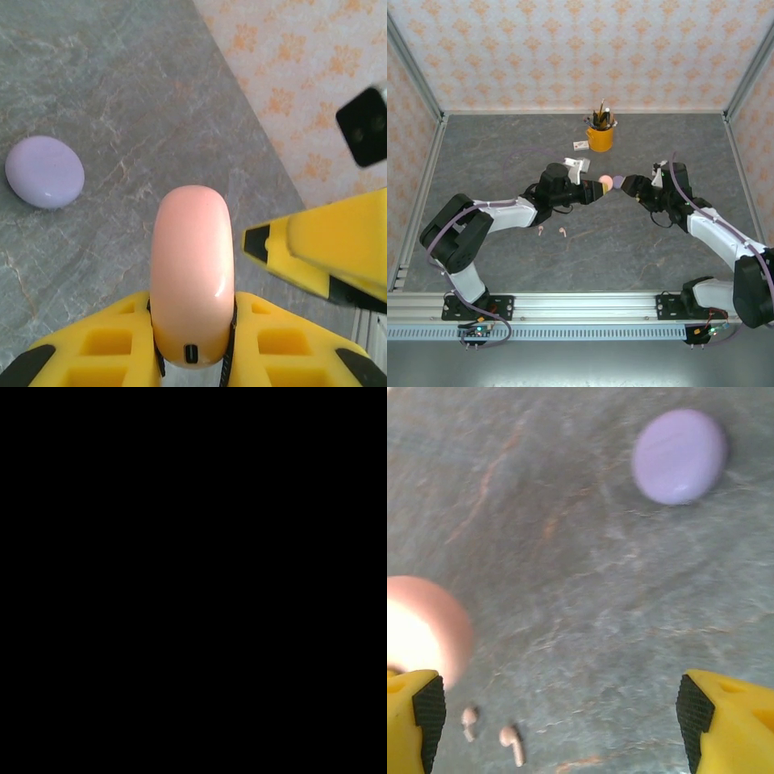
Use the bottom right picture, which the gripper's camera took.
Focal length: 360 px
the pink case at x=405, y=630 L-R distance from jaws: left 54 mm
